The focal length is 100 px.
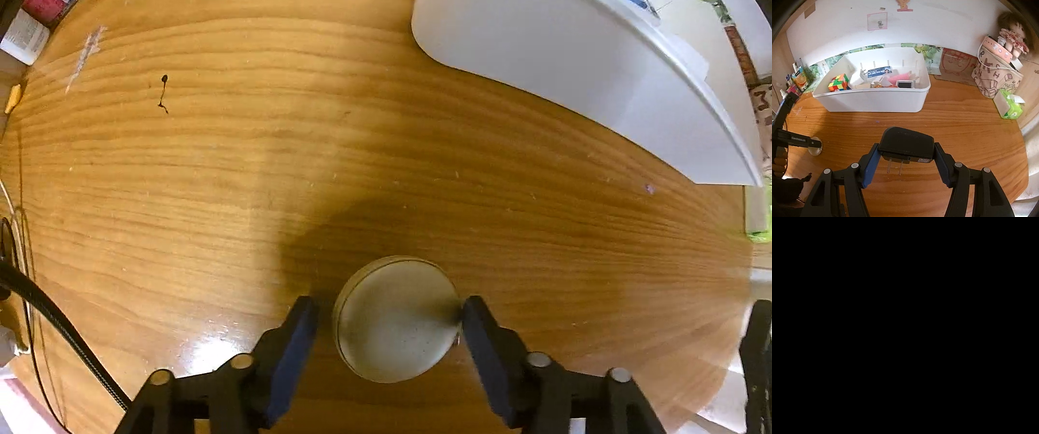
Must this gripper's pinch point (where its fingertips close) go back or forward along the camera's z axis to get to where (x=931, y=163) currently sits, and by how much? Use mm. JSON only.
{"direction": "forward", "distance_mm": 68}

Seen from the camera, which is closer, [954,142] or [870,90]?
[870,90]

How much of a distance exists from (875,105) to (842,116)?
0.117 meters

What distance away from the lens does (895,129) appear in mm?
113

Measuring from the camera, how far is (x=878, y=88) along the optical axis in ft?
0.620

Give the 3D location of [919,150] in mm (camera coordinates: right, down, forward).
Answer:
(13, 32, 100)

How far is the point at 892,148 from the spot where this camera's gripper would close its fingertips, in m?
0.035

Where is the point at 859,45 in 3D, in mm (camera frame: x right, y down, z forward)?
(-188, -283, 298)

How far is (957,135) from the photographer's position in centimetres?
23.2

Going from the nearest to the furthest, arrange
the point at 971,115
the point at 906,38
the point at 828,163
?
the point at 828,163 → the point at 971,115 → the point at 906,38

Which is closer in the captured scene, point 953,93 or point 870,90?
point 870,90

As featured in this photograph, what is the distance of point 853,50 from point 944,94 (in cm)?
39.2

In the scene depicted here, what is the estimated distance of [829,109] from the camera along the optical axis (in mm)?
249

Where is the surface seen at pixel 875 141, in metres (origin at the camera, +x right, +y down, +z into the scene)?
(-0.072, 0.052, 0.223)

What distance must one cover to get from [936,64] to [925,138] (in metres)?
0.373

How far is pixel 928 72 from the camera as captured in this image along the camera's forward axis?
1.204 ft

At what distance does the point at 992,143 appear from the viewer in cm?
21.4

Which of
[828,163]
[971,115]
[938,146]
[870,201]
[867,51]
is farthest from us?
[867,51]

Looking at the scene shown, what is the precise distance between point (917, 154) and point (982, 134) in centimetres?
24.1

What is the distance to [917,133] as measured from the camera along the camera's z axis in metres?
0.111

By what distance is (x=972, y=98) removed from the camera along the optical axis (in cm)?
30.5

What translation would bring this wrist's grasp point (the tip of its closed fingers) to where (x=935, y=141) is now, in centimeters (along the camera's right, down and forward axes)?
(6.3, 1.7, 9.5)

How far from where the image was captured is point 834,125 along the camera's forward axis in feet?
0.786

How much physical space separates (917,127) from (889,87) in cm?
12.8

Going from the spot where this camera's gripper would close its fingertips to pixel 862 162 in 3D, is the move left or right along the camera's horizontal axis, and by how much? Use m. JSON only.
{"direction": "left", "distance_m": 0.040}

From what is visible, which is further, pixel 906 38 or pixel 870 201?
pixel 906 38

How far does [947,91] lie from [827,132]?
39.1 centimetres
